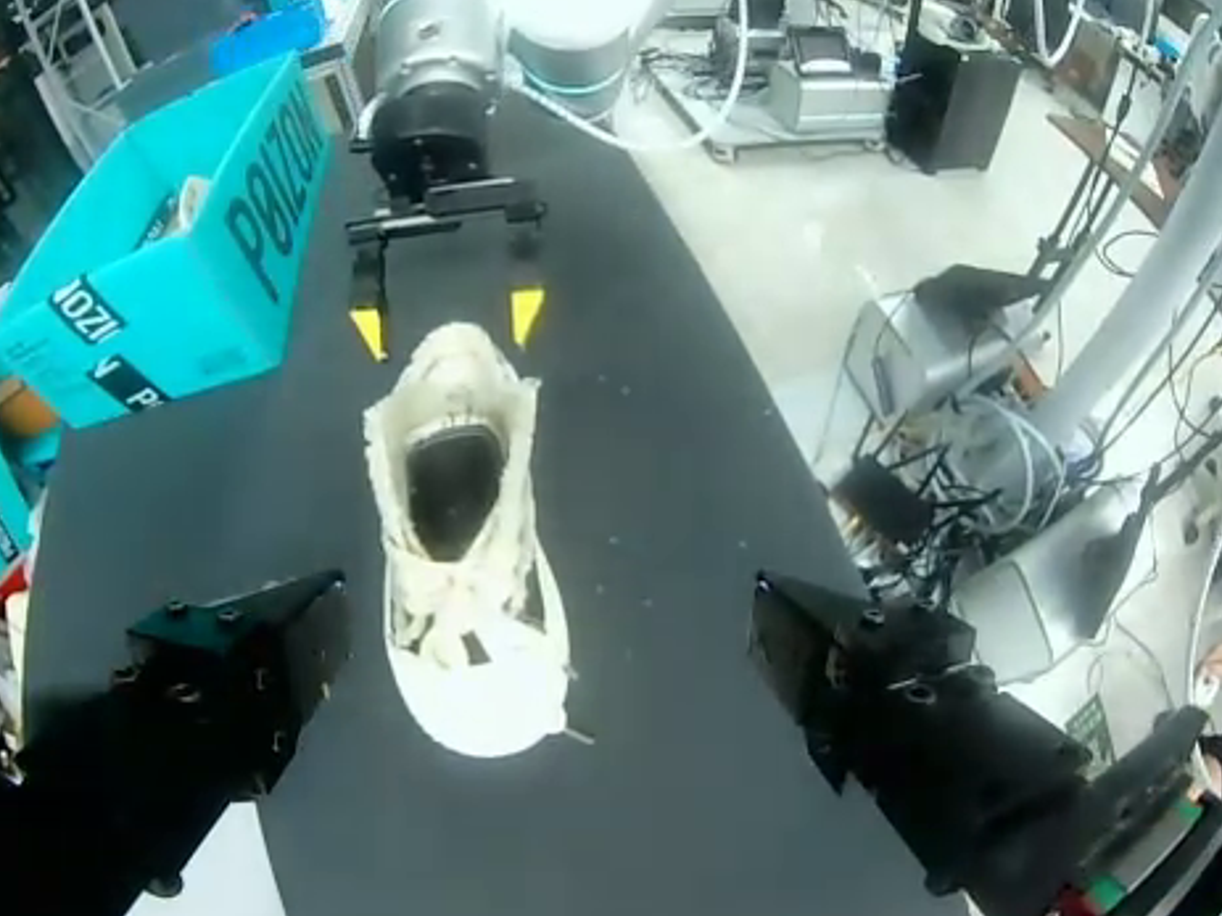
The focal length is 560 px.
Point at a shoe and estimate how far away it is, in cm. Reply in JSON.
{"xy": [460, 566], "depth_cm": 23.7}
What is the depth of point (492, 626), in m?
0.232
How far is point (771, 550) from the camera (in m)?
0.305
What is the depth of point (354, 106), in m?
1.266
